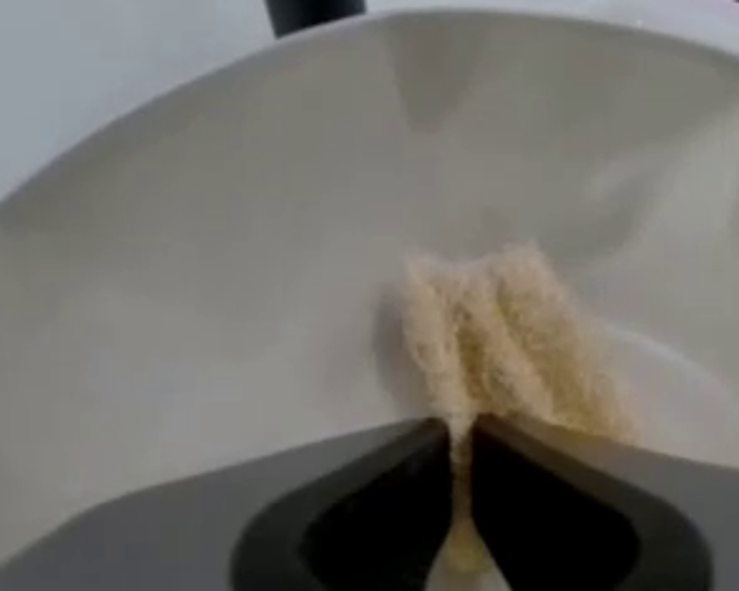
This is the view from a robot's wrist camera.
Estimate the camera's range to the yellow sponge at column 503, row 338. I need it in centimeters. approx. 11.2cm
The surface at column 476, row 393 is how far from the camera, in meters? approx. 0.112m
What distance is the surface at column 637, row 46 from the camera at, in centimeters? approx. 8.3cm
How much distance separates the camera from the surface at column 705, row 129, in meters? approx. 0.091m
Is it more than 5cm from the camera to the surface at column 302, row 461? yes
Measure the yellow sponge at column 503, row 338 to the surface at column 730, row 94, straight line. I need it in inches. approx. 4.6in
